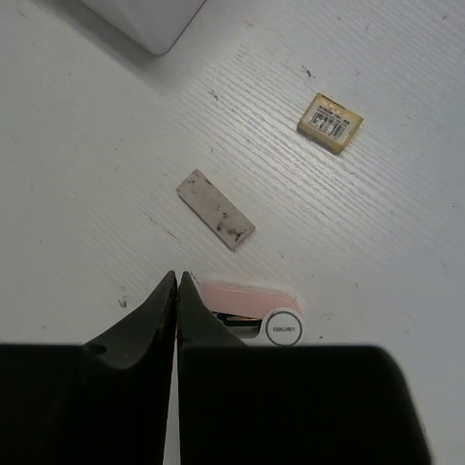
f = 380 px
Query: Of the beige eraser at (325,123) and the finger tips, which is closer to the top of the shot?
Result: The beige eraser at (325,123).
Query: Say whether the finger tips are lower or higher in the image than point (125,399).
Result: Higher.
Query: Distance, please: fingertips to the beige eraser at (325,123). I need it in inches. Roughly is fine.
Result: Roughly 6in.
